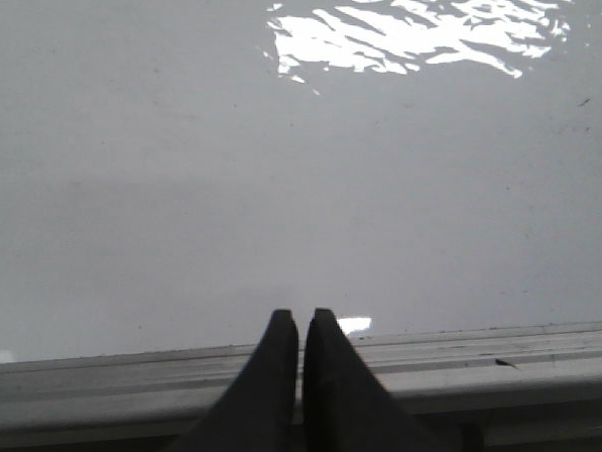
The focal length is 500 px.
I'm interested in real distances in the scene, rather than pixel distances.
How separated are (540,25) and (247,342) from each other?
0.15 metres

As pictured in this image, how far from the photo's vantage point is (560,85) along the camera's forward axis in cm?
18.0

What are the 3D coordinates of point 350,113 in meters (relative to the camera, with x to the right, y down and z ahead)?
(0.017, -0.040, 0.173)

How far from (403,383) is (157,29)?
14.3 centimetres

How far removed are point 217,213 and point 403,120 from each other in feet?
0.24

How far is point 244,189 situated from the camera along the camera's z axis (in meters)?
0.17

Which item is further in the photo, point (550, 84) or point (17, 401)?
point (550, 84)

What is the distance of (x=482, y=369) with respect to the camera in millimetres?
160

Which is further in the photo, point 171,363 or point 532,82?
point 532,82

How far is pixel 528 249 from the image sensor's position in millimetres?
173

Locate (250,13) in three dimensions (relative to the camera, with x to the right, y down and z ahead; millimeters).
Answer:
(-18, -75, 174)

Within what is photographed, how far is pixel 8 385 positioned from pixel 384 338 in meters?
0.12

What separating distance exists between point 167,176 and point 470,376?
117 millimetres

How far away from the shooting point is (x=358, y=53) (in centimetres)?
17.6

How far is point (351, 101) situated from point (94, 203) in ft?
0.31

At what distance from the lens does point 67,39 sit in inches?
6.69

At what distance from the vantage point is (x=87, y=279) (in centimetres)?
16.2

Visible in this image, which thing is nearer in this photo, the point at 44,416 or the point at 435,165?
the point at 44,416

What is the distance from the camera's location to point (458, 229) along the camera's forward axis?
0.17m

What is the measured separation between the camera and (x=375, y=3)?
17.7cm

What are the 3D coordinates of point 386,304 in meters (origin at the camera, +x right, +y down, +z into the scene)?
(0.029, 0.026, 0.168)
